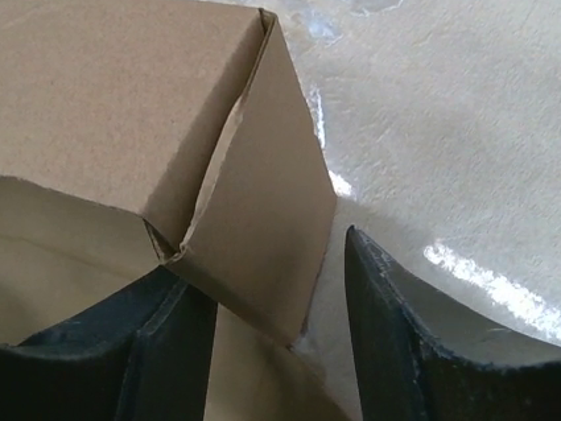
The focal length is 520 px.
Determine whether the standing wall located at [272, 197] is positioned at a distance of less than 8 centimeters from the camera. True or false?
=> false
Which one is closer up, the spot at [159, 206] or the spot at [478, 123]?
=> the spot at [159, 206]
which one closer to camera, the spot at [252, 264] or the spot at [181, 81]?
=> the spot at [181, 81]
What is the direct line distance between the spot at [123, 231] and the standing wall located at [272, 197]?
=> 10.0 centimeters
I want the one farther from the camera, the spot at [123, 231] or the spot at [541, 202].
=> the spot at [123, 231]
